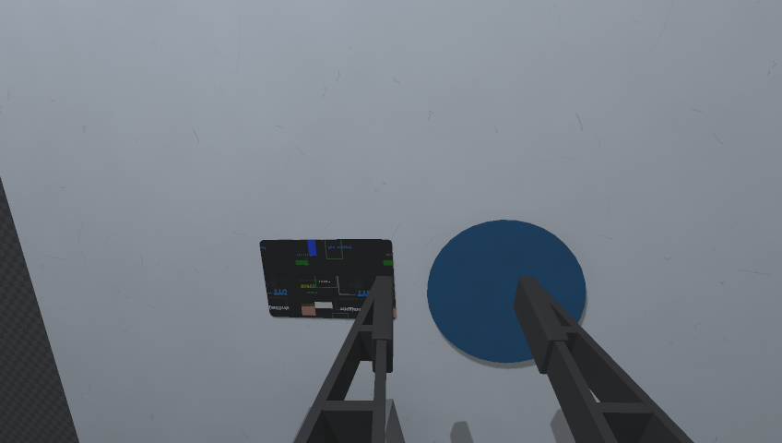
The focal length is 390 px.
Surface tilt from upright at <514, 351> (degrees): 90
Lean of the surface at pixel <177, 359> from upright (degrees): 90
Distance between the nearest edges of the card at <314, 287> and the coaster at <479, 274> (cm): 2.0
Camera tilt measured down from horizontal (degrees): 72
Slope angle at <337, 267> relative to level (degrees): 0
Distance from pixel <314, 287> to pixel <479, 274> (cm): 10.4
